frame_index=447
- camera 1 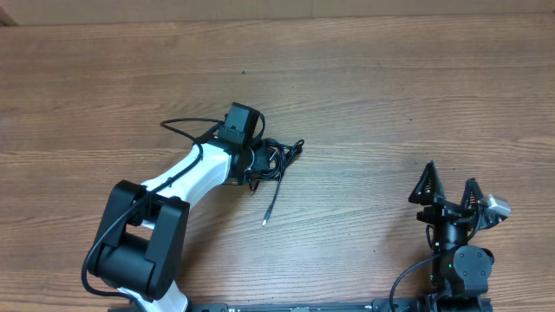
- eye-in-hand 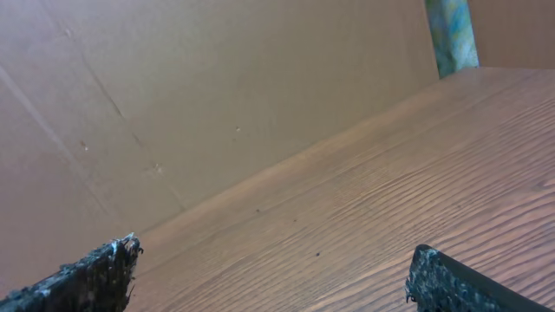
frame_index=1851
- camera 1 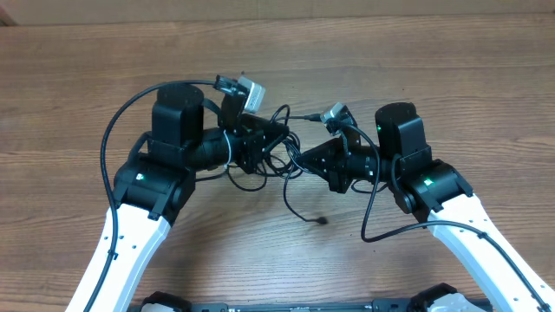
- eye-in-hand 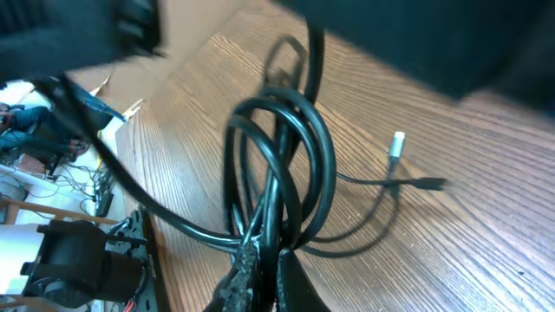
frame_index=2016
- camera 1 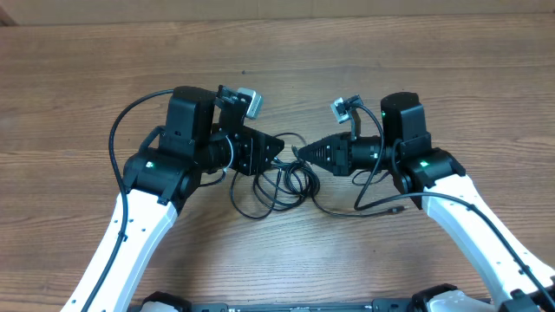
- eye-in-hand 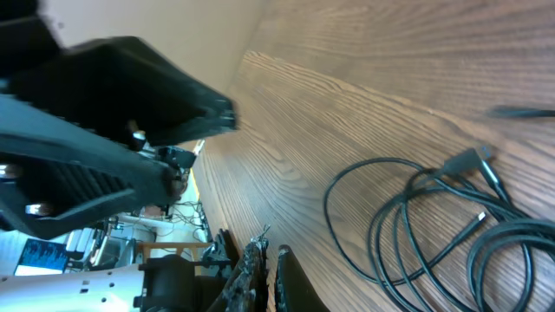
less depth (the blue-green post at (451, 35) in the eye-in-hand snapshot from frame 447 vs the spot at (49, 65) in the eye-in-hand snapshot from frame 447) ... spot at (49, 65) in the eye-in-hand snapshot from frame 447
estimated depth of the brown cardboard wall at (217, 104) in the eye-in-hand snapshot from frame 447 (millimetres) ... 587
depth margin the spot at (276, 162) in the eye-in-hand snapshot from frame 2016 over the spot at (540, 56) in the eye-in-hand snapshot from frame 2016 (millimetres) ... 287
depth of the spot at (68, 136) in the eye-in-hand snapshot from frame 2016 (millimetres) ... 97
